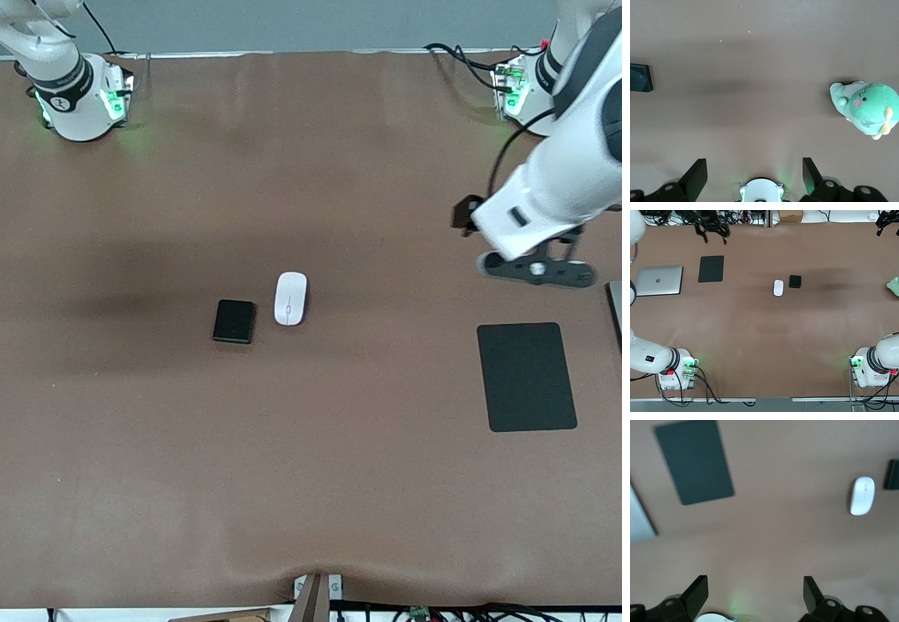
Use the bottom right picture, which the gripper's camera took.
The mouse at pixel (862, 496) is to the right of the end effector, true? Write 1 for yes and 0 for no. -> 1
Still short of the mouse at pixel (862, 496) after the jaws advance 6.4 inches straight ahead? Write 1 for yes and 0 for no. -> 1
